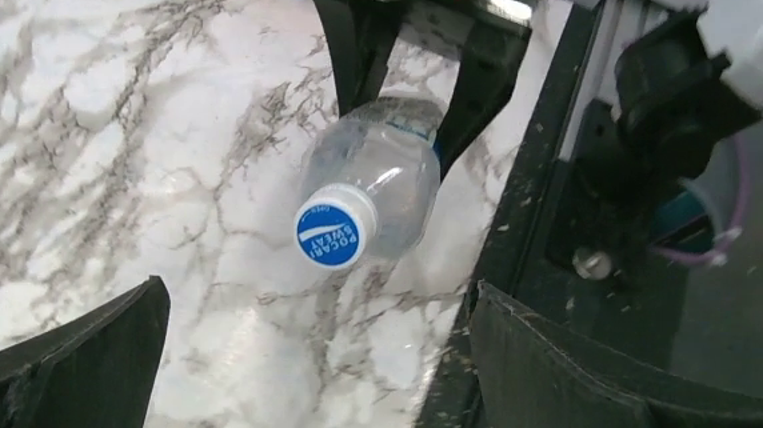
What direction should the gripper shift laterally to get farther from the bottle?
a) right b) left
b) left
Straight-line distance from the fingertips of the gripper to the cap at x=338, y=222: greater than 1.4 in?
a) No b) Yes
b) Yes
